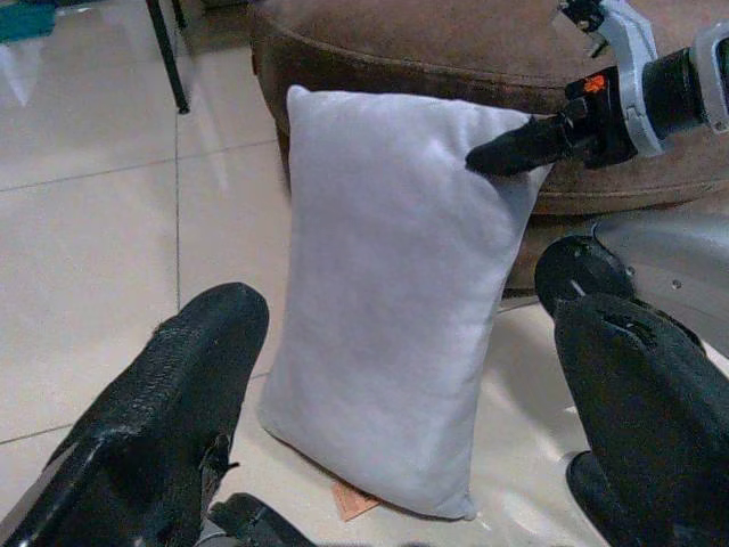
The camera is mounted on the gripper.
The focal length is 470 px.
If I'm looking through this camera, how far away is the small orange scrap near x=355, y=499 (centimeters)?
53.3 cm
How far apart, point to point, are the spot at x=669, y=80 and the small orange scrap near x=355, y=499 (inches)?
19.4 in
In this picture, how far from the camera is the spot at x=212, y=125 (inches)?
40.2 in
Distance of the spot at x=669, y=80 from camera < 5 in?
No
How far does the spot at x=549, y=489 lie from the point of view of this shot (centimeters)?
54.9 cm
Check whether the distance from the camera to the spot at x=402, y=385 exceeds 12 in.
Yes
